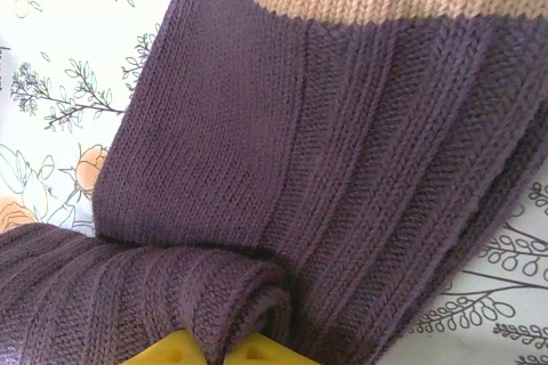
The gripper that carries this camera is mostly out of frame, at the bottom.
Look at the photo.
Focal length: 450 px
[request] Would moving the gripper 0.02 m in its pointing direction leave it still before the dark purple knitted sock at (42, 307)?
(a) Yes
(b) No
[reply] b
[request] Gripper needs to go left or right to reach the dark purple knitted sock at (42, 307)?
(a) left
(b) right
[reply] a
